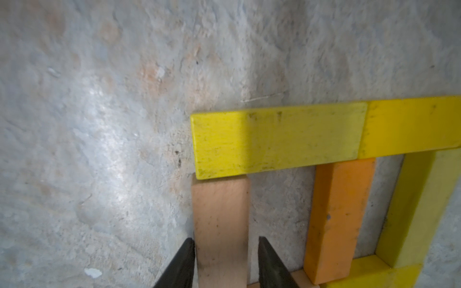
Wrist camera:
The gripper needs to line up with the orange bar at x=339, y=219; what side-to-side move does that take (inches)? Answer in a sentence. Centering the tool tip on the orange bar at x=339, y=219 calls for a sideways translation of 2.9 in to the right.
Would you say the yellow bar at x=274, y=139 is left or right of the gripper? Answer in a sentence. Compared with the jaws, the yellow bar at x=274, y=139 is off to the right.
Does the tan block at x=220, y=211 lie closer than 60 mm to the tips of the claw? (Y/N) Y
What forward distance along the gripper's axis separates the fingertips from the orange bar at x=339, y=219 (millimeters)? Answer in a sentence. The fingertips would draw even with the orange bar at x=339, y=219 after a forward move of 13 mm.
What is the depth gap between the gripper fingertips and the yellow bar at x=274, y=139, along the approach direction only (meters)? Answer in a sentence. The approach depth from the fingertips to the yellow bar at x=274, y=139 is about 0.013 m.
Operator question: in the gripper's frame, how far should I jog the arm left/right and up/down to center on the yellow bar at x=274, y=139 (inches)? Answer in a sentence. Move the gripper 1.0 in to the right and 2.2 in up.
